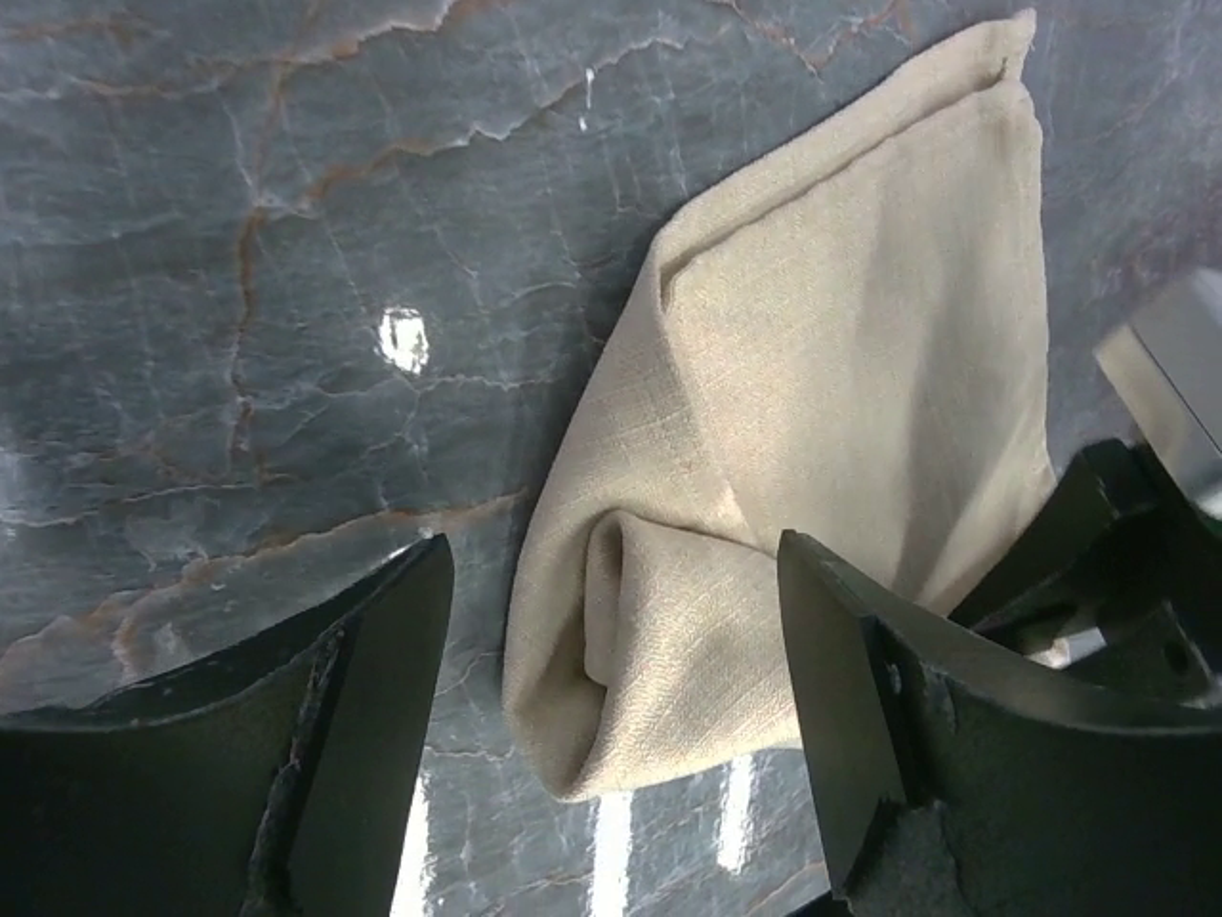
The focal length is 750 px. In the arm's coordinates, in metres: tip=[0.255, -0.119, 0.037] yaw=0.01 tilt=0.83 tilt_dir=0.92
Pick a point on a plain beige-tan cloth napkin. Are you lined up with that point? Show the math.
Plain beige-tan cloth napkin: at (825, 362)
Where the gripper would land, going straight down: (551, 519)
Offset right in the image ~ 0.094 m
Offset up in the image ~ 0.028 m
Image right, in the arm's axes = (cos(yaw), sin(yaw)) = (cos(0.01), sin(0.01)) = (1.000, 0.010)
Image up, in the arm's axes = (-sin(yaw), cos(yaw)) = (-0.010, 1.000)
Move = offset right * image right + offset up * image up = 0.094 * (1.000, 0.010) + 0.028 * (-0.010, 1.000) = (0.094, 0.029) m
New position = tip + move = (0.255, -0.119) + (0.094, 0.029) = (0.349, -0.090) m
Distance to move = sqrt(0.094**2 + 0.029**2) = 0.098 m
Lined up (within 0.02 m)? 0.098 >= 0.02, so no
